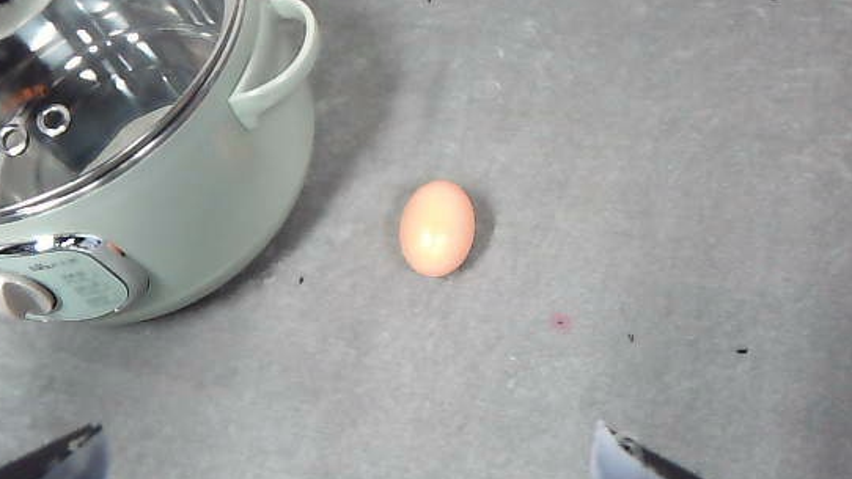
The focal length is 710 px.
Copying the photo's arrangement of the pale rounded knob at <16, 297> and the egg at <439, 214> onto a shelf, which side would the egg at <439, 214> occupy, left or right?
right
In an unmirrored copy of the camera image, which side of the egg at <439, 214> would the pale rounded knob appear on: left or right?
left
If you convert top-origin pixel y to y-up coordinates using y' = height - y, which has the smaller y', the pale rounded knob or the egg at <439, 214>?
the pale rounded knob
